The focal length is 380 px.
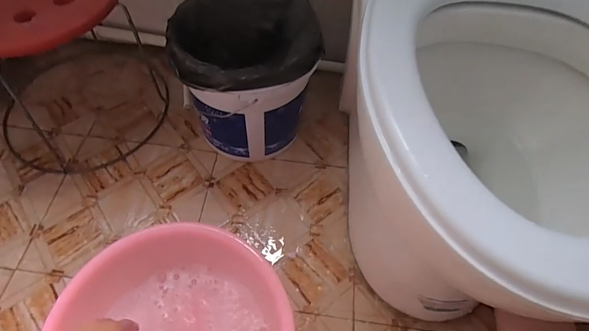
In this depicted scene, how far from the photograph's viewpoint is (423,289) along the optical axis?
0.585 meters

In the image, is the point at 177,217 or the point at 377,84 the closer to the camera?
the point at 377,84

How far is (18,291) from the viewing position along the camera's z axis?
63.4cm

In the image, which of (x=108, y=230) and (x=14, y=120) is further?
(x=14, y=120)

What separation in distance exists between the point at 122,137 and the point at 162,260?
32.7cm

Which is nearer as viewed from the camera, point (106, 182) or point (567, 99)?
point (567, 99)

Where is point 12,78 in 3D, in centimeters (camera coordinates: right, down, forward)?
(-65.2, -20.1, 82.6)

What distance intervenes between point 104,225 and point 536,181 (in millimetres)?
720

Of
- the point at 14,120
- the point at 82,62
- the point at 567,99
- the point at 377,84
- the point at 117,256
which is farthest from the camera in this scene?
the point at 82,62

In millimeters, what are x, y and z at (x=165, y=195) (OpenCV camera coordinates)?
(-260, 60, 744)

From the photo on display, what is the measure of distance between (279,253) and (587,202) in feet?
1.497

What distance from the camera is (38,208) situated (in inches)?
27.94

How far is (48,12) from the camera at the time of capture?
0.581 metres

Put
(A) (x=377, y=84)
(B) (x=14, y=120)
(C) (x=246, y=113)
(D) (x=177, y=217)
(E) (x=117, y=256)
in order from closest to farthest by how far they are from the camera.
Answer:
1. (A) (x=377, y=84)
2. (E) (x=117, y=256)
3. (C) (x=246, y=113)
4. (D) (x=177, y=217)
5. (B) (x=14, y=120)

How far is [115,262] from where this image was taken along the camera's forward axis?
576 millimetres

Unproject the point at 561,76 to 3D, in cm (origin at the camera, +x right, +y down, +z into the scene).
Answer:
(33.4, -11.3, 49.0)

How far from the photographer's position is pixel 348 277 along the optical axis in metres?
0.682

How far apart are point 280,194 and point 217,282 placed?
0.211m

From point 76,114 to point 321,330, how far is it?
0.698 meters

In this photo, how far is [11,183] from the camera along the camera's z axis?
2.392 ft

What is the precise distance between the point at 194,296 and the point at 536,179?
1.778 ft

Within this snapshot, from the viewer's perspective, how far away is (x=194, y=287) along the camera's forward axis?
0.639 meters

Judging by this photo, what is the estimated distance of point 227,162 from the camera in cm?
79.3
